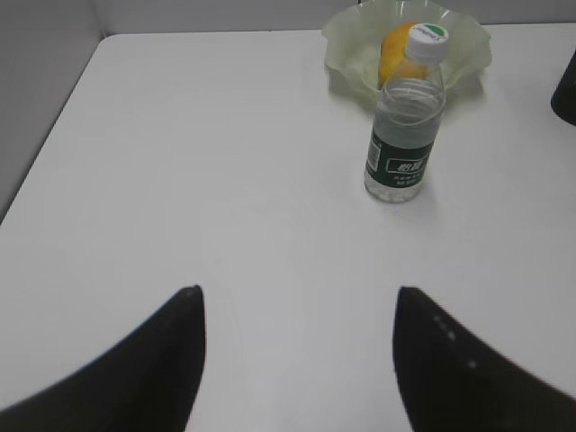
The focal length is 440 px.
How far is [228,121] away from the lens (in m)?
0.542

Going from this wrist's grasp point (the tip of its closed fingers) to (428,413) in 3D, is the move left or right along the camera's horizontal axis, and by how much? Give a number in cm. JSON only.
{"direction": "right", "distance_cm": 2.7}

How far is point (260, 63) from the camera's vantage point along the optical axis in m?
0.627

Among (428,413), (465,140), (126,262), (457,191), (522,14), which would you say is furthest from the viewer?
(522,14)

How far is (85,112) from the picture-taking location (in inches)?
21.98

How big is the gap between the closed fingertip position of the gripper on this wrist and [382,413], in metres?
0.238

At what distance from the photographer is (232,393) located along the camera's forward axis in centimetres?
32.8

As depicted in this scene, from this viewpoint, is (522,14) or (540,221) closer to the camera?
(540,221)

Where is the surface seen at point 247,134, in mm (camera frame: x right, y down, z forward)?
(-49, -77, 525)

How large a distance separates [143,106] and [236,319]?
1.068ft

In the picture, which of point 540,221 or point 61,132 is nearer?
point 540,221

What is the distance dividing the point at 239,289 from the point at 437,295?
0.169 metres

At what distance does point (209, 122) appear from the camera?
540mm

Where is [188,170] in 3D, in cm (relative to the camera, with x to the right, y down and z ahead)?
(-10.9, -3.2, 48.5)

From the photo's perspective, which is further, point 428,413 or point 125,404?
point 428,413

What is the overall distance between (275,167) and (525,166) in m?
0.267

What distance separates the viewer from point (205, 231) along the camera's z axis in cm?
42.9

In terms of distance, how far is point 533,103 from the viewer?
553mm

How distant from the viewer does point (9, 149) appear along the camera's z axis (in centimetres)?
46.1

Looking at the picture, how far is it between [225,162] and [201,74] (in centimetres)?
18.3

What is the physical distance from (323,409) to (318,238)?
0.495 feet

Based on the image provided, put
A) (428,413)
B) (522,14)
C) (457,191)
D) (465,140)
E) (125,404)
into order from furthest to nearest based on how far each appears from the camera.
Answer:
(522,14) → (465,140) → (457,191) → (428,413) → (125,404)

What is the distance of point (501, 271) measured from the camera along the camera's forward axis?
0.392m

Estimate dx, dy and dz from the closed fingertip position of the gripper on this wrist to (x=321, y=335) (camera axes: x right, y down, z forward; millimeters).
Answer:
(24, 74, 237)

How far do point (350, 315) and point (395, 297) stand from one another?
43 millimetres

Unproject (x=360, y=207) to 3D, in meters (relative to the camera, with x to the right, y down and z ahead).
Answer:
(0.073, 0.008, 0.445)

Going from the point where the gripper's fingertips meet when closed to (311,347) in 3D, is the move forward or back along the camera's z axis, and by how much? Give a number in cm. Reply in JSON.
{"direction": "forward", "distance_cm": 23.0}
